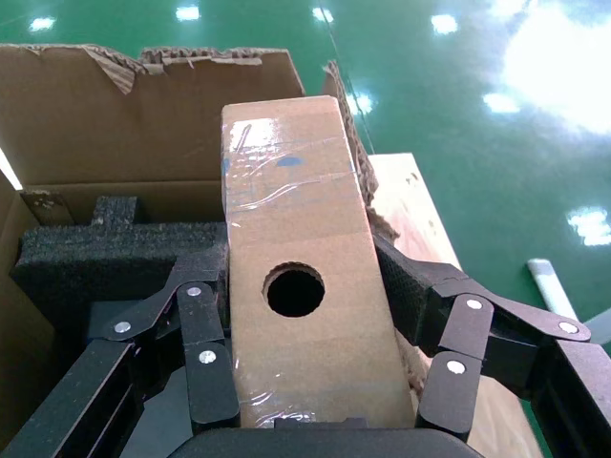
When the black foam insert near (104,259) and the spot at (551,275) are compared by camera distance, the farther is the spot at (551,275).
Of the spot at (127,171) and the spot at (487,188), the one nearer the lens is the spot at (127,171).
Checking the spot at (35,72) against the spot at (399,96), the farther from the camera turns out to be the spot at (399,96).
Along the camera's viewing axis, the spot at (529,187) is 6 feet out.
